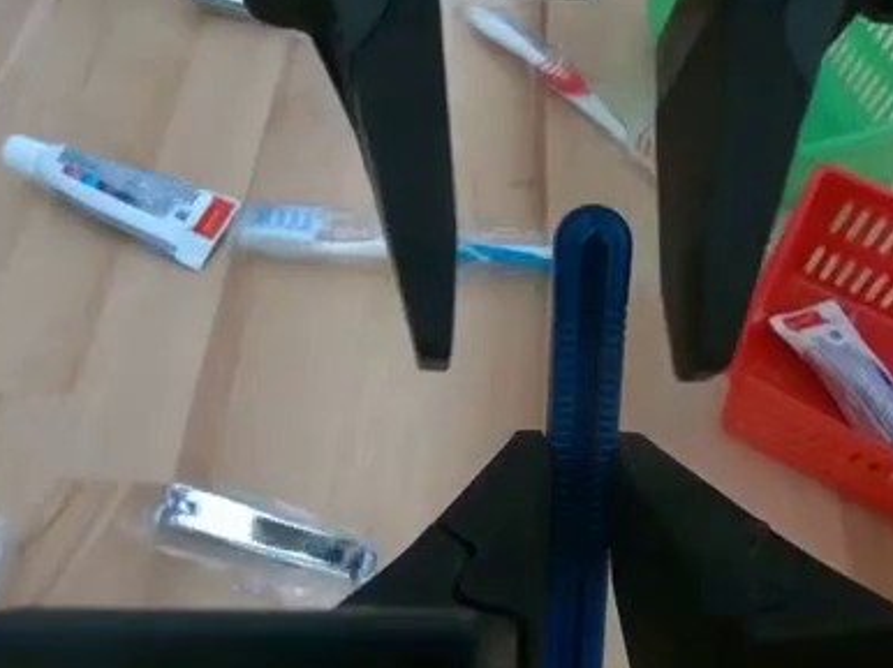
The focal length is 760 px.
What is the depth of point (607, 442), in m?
0.102
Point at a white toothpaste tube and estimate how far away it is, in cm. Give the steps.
Position in the image: (172, 213)
Edges: (14, 134), (219, 237)
Size in the image = sqrt((219 - 14)^2 + (237 - 134)^2) = 229 px
Real size: about 10.1 cm
Distance = focal length * real size / size in the image = 760 * 10.1 / 229 = 33.5 cm
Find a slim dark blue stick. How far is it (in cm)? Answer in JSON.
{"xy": [595, 243], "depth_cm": 9.6}
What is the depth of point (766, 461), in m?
0.293
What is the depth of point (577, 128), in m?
0.377
